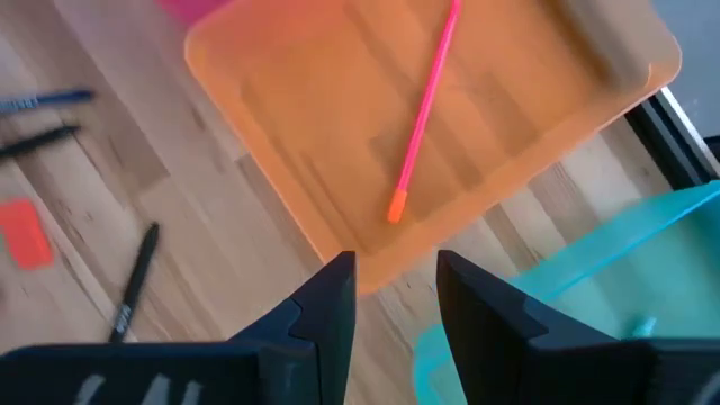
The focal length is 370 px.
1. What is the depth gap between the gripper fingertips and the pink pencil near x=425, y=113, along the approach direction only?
Approximately 19.0 cm.
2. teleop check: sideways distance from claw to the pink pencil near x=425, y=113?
Just about 3.4 cm right.
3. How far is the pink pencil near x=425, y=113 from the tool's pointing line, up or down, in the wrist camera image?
About 2.2 cm up.
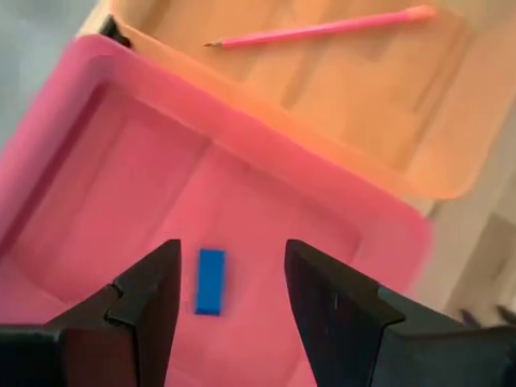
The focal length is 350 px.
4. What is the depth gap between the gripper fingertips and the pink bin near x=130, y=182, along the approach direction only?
Approximately 16.6 cm.
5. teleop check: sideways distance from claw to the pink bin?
Just about 7.2 cm left.
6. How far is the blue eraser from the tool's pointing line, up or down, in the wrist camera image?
About 9.3 cm down.
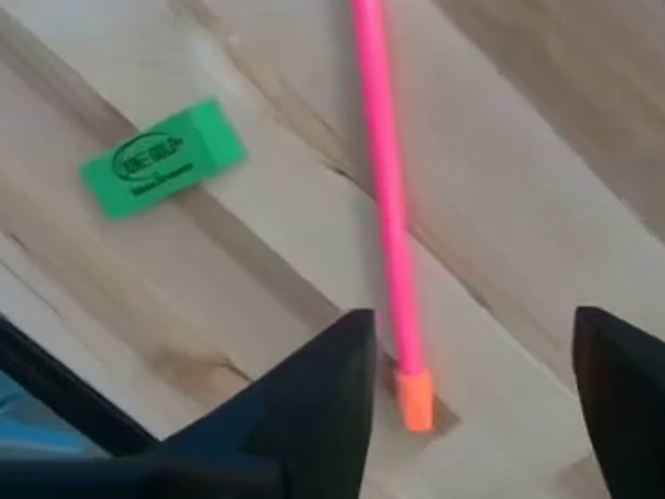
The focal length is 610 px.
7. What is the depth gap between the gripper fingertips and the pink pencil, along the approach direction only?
Approximately 7.4 cm.
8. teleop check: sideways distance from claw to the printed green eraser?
Just about 8.9 cm left.
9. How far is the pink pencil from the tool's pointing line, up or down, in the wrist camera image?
About 2.6 cm up.
